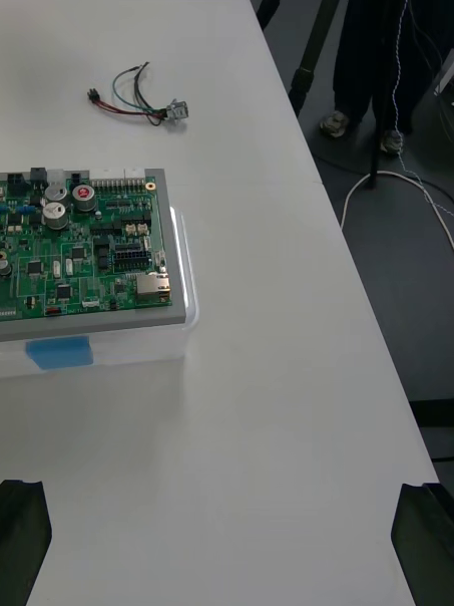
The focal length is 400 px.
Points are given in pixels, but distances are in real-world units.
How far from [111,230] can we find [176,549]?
0.296 metres

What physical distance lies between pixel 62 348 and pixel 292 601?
1.003ft

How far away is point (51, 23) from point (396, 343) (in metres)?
1.250

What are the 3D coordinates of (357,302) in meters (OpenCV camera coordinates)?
(0.171, -0.001, 0.519)

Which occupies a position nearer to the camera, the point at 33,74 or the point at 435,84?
the point at 33,74

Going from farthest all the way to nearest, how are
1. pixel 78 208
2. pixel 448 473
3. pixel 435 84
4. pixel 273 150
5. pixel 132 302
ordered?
pixel 435 84 → pixel 448 473 → pixel 273 150 → pixel 78 208 → pixel 132 302

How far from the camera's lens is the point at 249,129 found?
65.5 centimetres

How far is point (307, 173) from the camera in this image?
0.623m

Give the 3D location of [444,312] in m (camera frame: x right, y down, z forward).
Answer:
(0.780, 0.034, 1.407)

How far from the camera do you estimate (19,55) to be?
0.660m

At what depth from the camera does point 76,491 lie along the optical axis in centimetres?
37.1

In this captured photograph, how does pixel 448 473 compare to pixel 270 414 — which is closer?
pixel 270 414

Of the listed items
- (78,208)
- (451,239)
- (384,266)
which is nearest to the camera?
(78,208)

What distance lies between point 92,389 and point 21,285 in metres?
0.156

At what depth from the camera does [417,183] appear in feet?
5.641

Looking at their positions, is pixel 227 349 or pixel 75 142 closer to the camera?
pixel 227 349

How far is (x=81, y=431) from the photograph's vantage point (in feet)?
1.300

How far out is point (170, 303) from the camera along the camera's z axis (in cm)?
31.7

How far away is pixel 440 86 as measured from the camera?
2026 millimetres

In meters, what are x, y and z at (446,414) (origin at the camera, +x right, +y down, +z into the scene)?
(0.682, 0.348, 1.215)

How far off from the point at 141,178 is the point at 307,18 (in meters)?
2.516

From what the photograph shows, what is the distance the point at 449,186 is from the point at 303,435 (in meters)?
1.747

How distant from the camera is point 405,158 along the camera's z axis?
1.800 metres
